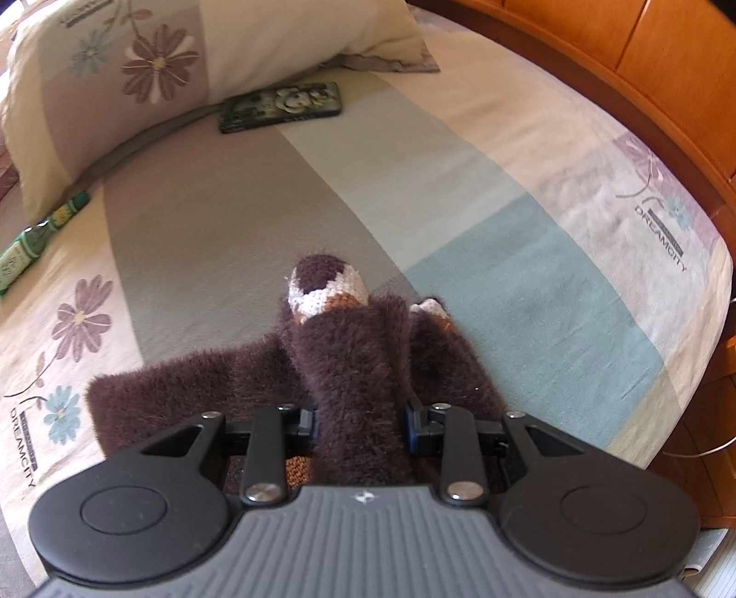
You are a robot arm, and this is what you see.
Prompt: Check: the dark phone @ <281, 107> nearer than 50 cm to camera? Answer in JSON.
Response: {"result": true}

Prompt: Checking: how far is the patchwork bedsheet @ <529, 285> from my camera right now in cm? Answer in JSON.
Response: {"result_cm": 27.9}

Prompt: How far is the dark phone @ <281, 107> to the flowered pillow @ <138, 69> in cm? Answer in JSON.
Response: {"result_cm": 20.1}

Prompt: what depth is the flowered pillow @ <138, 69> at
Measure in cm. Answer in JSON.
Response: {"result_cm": 26.9}

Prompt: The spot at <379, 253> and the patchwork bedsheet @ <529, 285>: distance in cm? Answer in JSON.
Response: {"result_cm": 13.7}

